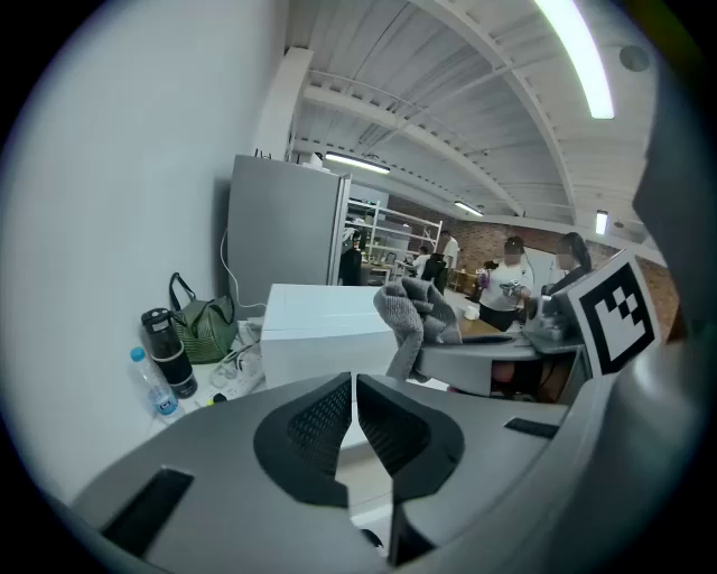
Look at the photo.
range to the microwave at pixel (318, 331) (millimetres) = 325
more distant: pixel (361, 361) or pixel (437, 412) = pixel (361, 361)
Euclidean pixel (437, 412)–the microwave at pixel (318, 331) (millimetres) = 296
